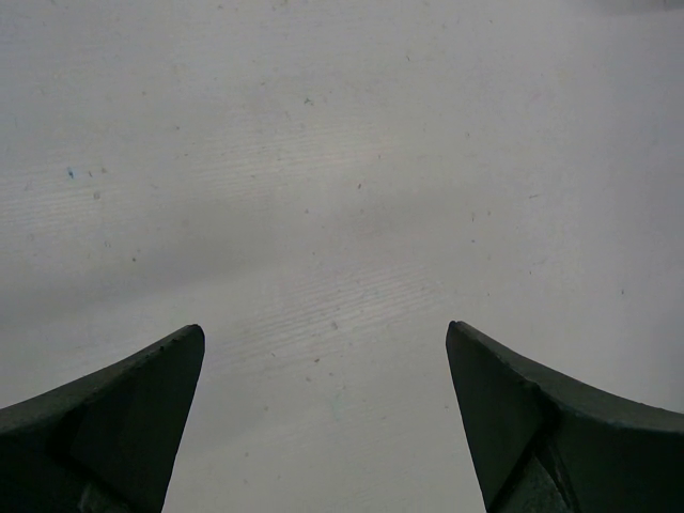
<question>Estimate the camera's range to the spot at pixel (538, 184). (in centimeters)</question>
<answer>The camera is 35.8cm from the spot at pixel (538, 184).</answer>
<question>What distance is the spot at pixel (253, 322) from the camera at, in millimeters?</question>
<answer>Its depth is about 296mm.</answer>
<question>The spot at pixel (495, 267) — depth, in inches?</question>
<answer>Estimated at 13.9in.</answer>
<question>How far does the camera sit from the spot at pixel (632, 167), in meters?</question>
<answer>The depth is 0.389m.</answer>
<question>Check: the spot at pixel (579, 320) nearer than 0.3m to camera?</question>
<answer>nope</answer>
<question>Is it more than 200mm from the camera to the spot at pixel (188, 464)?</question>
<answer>yep</answer>
